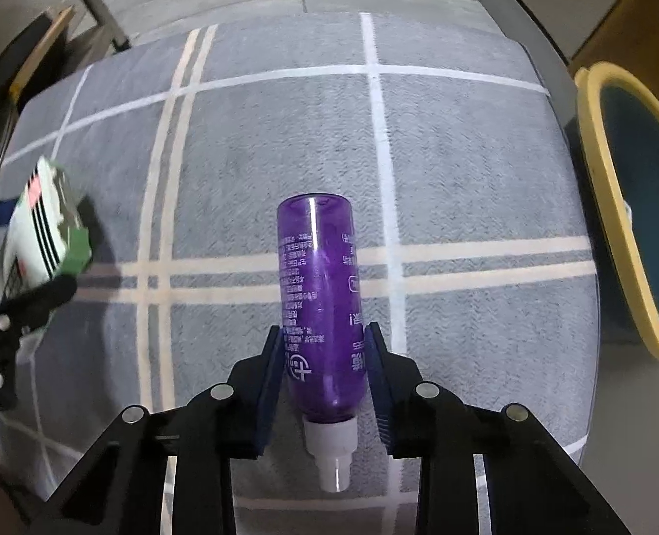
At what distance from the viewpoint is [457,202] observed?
143 millimetres

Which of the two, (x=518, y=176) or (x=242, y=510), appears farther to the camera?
(x=518, y=176)

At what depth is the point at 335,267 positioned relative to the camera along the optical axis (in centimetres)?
11.4

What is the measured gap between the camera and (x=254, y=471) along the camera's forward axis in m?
0.124

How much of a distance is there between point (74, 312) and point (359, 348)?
6.76 inches

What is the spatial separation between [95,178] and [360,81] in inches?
7.10

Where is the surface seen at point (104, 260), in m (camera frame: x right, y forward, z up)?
(-0.132, 0.142, 0.003)

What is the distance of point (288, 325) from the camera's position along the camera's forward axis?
115 millimetres

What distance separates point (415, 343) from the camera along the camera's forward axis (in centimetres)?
13.3

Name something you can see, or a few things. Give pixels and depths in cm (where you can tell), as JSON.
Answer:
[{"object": "bottle", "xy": [322, 298], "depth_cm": 11.1}, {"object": "bin", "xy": [646, 211]}]

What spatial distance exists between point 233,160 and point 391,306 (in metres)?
0.110

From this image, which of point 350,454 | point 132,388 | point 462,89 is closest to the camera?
point 350,454

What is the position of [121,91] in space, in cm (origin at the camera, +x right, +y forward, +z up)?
(-15.6, 15.8, 13.1)

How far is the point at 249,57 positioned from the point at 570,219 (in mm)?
227

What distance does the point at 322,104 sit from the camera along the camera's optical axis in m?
0.152

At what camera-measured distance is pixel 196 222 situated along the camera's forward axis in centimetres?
14.4

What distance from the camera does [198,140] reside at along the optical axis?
0.151 metres

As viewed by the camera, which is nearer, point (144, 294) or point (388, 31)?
point (144, 294)
